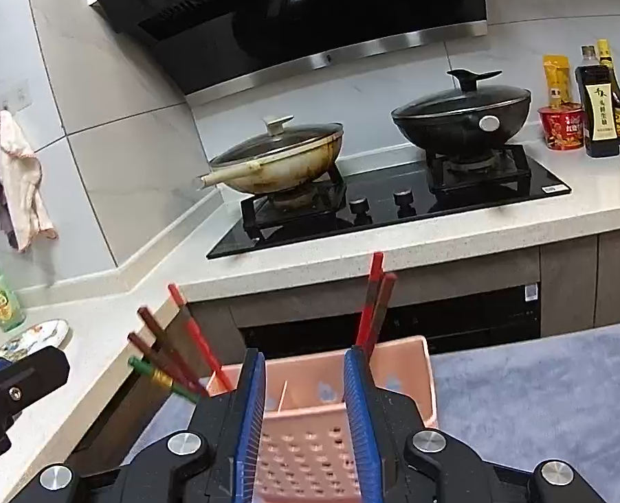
The distance from the camera to the spot at x=317, y=81 is 116.2 centimetres.
The distance from the camera to the spot at x=529, y=32 is 98.3 centimetres.
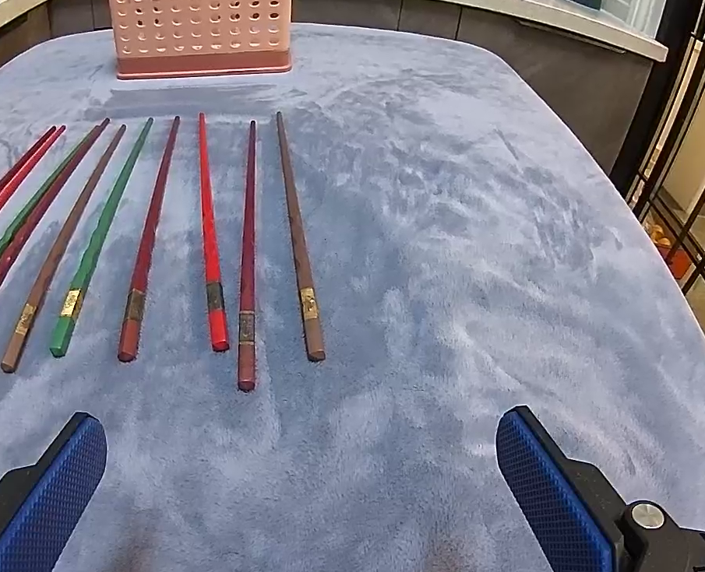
The distance from the camera to the spot at x=435, y=231 is 28.6 centimetres.
The distance from the camera to the spot at x=423, y=110 is 41.4 centimetres.
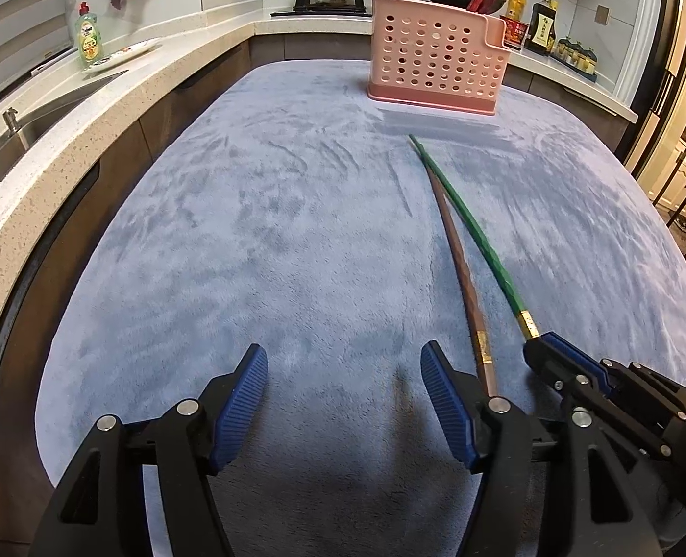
The distance from the camera to the spot at x=476, y=329 is 15.9 centimetres.
The distance from the camera to the spot at x=483, y=290 is 17.7 centimetres.
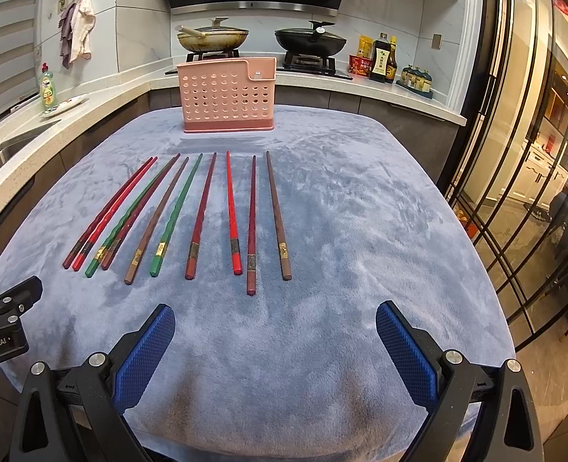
The distance from the camera to the spot at x=409, y=128 is 88.4 centimetres.
The distance from the camera to the spot at x=465, y=275 is 22.5 centimetres.
